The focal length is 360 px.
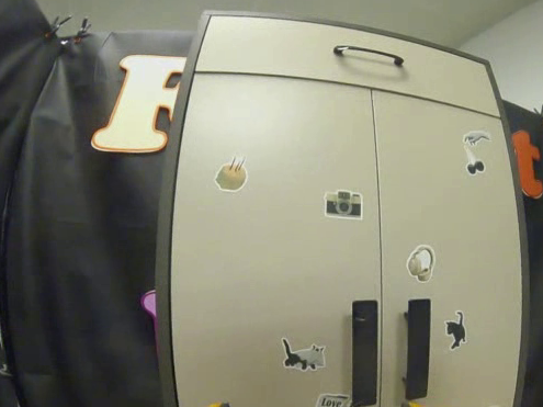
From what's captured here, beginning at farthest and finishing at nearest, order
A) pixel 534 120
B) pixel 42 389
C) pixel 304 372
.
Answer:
pixel 534 120 → pixel 42 389 → pixel 304 372

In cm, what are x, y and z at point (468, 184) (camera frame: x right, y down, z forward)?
(27.7, -3.9, 44.3)

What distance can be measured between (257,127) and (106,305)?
0.523 meters

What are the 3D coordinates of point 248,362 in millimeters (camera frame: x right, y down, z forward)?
(-30, 195, 347)

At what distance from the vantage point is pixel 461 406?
342mm

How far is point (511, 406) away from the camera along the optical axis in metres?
0.340

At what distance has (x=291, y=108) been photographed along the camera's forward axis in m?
0.447

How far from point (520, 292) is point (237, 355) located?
0.407m

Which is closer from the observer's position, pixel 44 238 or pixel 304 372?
pixel 304 372

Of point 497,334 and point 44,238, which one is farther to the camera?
point 44,238

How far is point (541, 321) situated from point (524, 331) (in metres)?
0.653

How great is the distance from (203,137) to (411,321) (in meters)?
0.353

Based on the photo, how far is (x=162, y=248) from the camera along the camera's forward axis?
378mm

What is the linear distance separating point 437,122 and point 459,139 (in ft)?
0.146

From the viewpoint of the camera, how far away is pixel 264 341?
0.356 meters

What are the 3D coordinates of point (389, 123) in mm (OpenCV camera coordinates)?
(160, -131, 459)

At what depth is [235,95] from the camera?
44.4 centimetres

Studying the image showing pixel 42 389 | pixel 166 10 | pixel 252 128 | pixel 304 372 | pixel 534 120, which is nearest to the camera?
pixel 304 372

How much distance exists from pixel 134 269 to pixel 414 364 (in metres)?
0.568

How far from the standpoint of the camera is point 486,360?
36.4 centimetres

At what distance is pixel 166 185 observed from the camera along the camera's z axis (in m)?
0.401

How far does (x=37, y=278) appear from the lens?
62.7 cm

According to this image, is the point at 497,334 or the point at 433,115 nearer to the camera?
the point at 497,334
